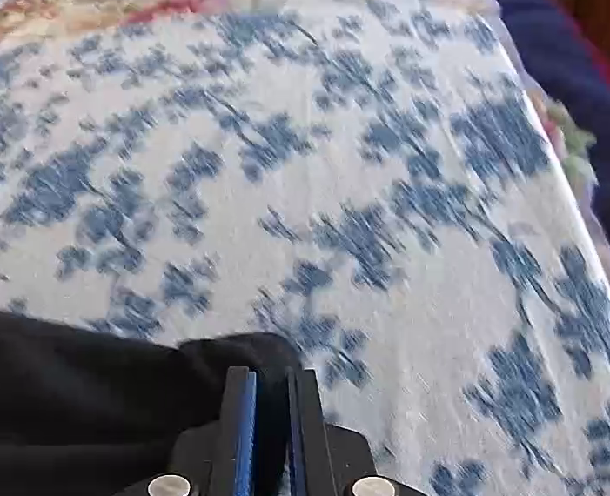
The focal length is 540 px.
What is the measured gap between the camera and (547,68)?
0.897m

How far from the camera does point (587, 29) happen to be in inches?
63.74

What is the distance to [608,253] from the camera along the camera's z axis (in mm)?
577

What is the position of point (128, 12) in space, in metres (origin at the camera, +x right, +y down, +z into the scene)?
(-0.421, -0.572, 1.207)

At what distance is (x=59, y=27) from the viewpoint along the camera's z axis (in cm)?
118.4

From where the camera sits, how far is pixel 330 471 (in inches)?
3.28

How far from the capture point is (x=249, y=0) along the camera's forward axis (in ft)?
3.863

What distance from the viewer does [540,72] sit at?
2.905 feet

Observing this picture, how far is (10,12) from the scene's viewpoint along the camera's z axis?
129.8cm

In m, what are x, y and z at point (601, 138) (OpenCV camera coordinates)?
(0.443, -0.162, 0.729)
